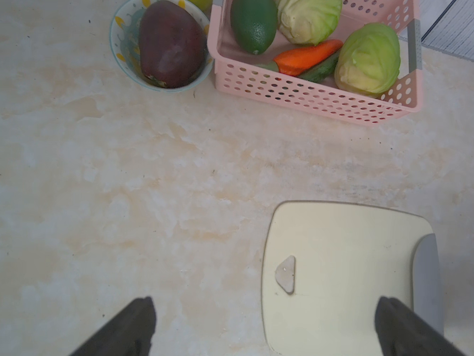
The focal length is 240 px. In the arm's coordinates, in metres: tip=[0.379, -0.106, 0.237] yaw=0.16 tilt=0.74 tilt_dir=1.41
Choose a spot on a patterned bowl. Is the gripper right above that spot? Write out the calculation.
Patterned bowl: at (127, 16)
Where the gripper would land: (207, 245)
Offset right in the picture ≈ -0.107 m
Offset up in the picture ≈ 0.249 m
Picture right, in the arm's axes = (cos(yaw), sin(yaw)) = (cos(0.16), sin(0.16)) = (0.987, 0.159)
Picture up, in the arm's axes = (-sin(yaw), cos(yaw)) = (-0.159, 0.987)
Move = offset right * picture right + offset up * picture up = -0.107 * (0.987, 0.159) + 0.249 * (-0.159, 0.987) = (-0.145, 0.229) m
Target = tip + move = (0.379, -0.106) + (-0.145, 0.229) = (0.234, 0.123) m
Distance to move = sqrt((-0.145)^2 + 0.229^2) = 0.271 m
Lined up (within 0.02 m)? 0.271 >= 0.02, so no
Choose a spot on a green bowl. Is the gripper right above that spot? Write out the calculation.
Green bowl: at (201, 0)
Where the gripper would land: (207, 245)
Offset right in the picture ≈ -0.022 m
Offset up in the picture ≈ 0.289 m
Picture right, in the arm's axes = (cos(yaw), sin(yaw)) = (cos(0.16), sin(0.16)) = (0.987, 0.159)
Picture up, in the arm's axes = (-sin(yaw), cos(yaw)) = (-0.159, 0.987)
Move = offset right * picture right + offset up * picture up = -0.022 * (0.987, 0.159) + 0.289 * (-0.159, 0.987) = (-0.068, 0.282) m
Target = tip + move = (0.379, -0.106) + (-0.068, 0.282) = (0.311, 0.176) m
Distance to move = sqrt((-0.068)^2 + 0.282^2) = 0.290 m
Lined up (within 0.02 m)? 0.290 >= 0.02, so no
